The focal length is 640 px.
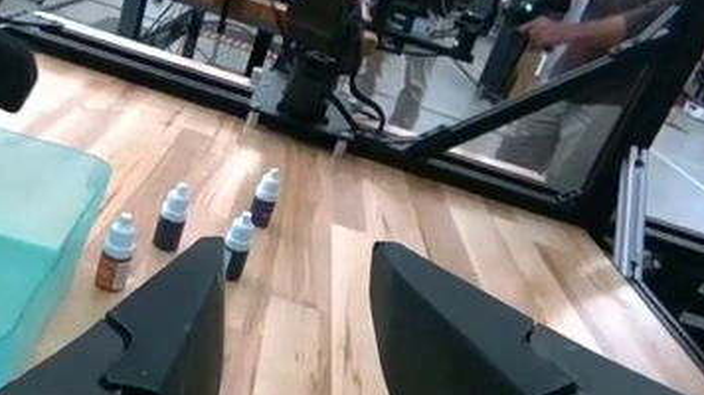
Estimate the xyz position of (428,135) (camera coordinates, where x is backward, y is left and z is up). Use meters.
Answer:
(-0.797, -0.088, 0.076)

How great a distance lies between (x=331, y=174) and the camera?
2.266 ft

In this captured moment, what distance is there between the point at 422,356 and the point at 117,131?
22.06 inches

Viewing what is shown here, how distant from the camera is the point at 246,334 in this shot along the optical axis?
382 millimetres

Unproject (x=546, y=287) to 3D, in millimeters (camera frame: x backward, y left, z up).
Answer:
(-614, -171, -80)

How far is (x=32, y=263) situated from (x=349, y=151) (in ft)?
1.527

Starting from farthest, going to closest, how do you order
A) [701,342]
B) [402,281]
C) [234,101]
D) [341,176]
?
[701,342]
[234,101]
[341,176]
[402,281]

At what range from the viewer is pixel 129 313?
74 mm

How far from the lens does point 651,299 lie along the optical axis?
66.1cm

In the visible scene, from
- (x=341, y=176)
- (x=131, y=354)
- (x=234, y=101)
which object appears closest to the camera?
(x=131, y=354)

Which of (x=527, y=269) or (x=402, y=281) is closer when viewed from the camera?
(x=402, y=281)

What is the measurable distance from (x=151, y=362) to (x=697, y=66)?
79.5 cm

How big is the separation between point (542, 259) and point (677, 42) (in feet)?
0.924

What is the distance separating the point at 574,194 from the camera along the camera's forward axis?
32.41 inches

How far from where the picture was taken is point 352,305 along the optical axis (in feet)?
1.506

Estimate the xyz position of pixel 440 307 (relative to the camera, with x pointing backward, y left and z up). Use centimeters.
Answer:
(-8.3, -1.0, -1.4)

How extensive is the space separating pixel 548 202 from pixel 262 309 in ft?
1.633

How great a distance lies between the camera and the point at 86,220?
0.325m

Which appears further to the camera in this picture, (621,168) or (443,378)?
(621,168)

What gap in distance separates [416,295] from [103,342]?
41mm

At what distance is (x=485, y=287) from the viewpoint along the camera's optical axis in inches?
22.34

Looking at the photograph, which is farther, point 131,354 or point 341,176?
point 341,176

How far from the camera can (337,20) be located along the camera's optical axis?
0.676 m
